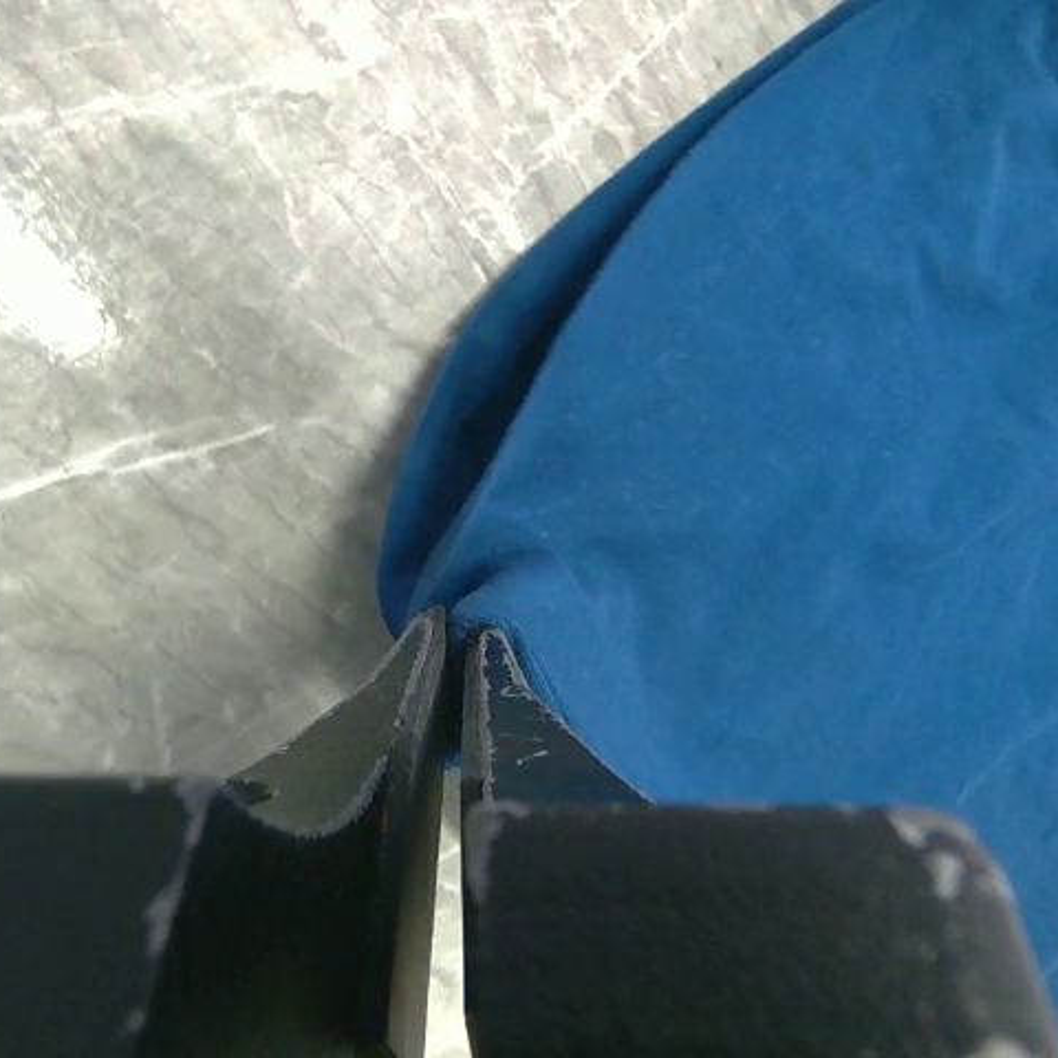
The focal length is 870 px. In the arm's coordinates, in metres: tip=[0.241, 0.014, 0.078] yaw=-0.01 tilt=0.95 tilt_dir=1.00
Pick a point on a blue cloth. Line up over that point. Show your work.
Blue cloth: pixel (774, 457)
Spot straight below the gripper: (297, 578)
Gap right in the image ~ 0.167 m
Gap up in the image ~ 0.028 m
Image right, in the arm's axes = (cos(yaw), sin(yaw)) = (cos(-0.01), sin(-0.01)) = (1.000, -0.010)
Image up, in the arm's axes = (-sin(yaw), cos(yaw)) = (0.010, 1.000)
Move = gap right * image right + gap up * image up = 0.167 * (1.000, -0.010) + 0.028 * (0.010, 1.000) = (0.167, 0.026) m
Goal = tip + move = (0.241, 0.014) + (0.167, 0.026) = (0.408, 0.040) m
Distance to move = sqrt(0.167**2 + 0.026**2) = 0.169 m
Already lined up (within 0.02 m)? 0.169 >= 0.02, so no
